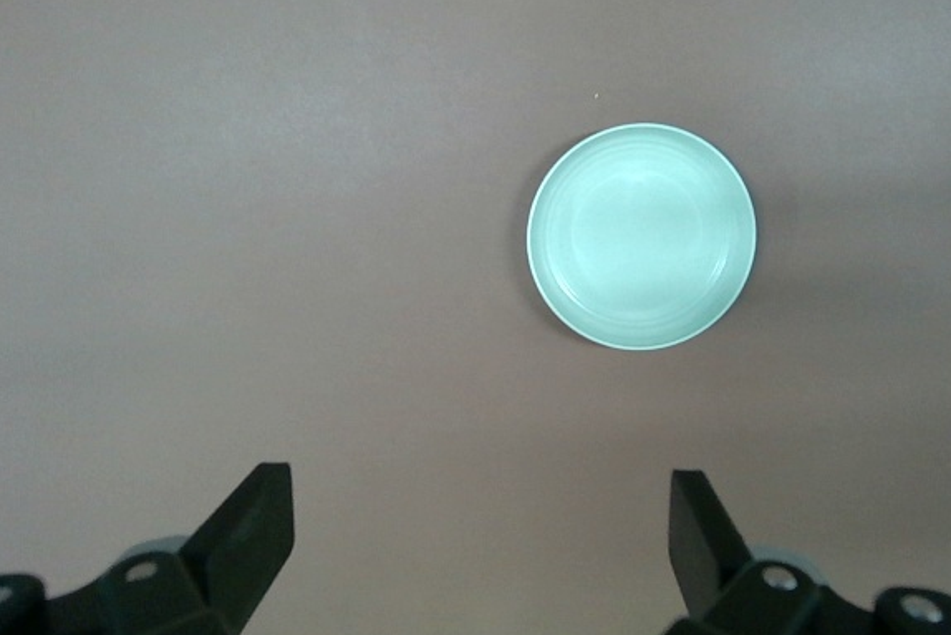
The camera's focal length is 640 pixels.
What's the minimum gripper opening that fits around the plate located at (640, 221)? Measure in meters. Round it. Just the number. 0.18
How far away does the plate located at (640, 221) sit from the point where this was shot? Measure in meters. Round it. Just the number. 0.53
